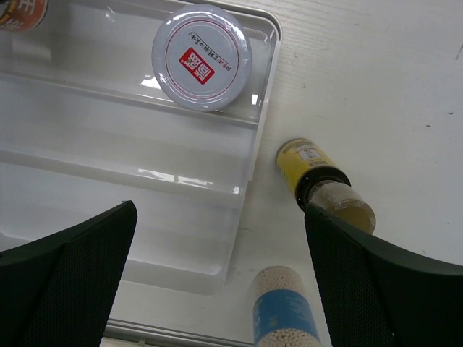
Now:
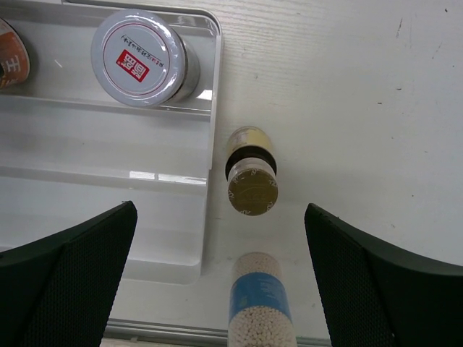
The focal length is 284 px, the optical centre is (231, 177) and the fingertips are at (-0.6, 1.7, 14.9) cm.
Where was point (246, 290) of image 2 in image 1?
[275, 309]
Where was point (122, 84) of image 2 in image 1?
[182, 85]
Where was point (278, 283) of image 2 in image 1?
[305, 301]
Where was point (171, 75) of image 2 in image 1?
[238, 81]
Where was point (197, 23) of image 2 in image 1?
[254, 24]
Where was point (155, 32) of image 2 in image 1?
[228, 32]
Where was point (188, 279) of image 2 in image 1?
[210, 290]
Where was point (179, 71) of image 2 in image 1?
[246, 77]
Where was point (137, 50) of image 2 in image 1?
[204, 50]
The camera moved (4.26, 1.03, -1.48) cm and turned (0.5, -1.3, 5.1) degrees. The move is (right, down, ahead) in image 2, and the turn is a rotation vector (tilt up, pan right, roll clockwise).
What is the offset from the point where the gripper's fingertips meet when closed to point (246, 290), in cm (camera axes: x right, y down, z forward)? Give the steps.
Match in image 1: (275, 309)
Lens distortion: small
Corrected for the turn = (275, 309) rotated by (-0.5, 1.3, -5.1) degrees = (294, 308)
Shift in x = 294 - 246 = 48 px
Pixels from centre = 294 - 231 = 63 px
Depth = (focal length * move right - pixels from centre * move ahead) / shift = (284 * 4.26 - 63 * (-1.48)) / 48 = (1209.84 - (-93.24)) / 48 = 1303.08 / 48 = 27.1 cm
Right of the camera = (x - centre x) * depth / focal length = (246 - 231) * 27.1 / 284 = 1.4 cm
Down from the camera = (y - centre y) * depth / focal length = (290 - 177) * 27.1 / 284 = 10.8 cm
From the fingertips = (right, down, depth) - fingertips = (1.4, 10.8, 27.1) - (-0.6, 1.7, 14.9) = (2.0, 9.1, 12.2) cm
Would the fingertips close on that exact spot? no
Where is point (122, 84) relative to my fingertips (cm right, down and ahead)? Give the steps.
Match in image 1: (182, 85)
Lens distortion: small
Corrected for the turn = (182, 85) rotated by (-0.5, 1.3, -5.1) degrees = (181, 92)
Shift in x = 181 - 122 = 59 px
Pixels from centre = 181 - 231 = -50 px
Depth = (focal length * move right - pixels from centre * move ahead) / shift = (284 * 4.26 - (-50) * (-1.48)) / 59 = (1209.84 - 74) / 59 = 1135.84 / 59 = 19.3 cm
Right of the camera = (x - centre x) * depth / focal length = (122 - 231) * 19.3 / 284 = -7.4 cm
Down from the camera = (y - centre y) * depth / focal length = (84 - 177) * 19.3 / 284 = -6.3 cm
From the fingertips = (right, down, depth) - fingertips = (-7.4, -6.3, 19.3) - (-0.6, 1.7, 14.9) = (-6.8, -8.0, 4.4) cm
Would the fingertips close on that exact spot? no
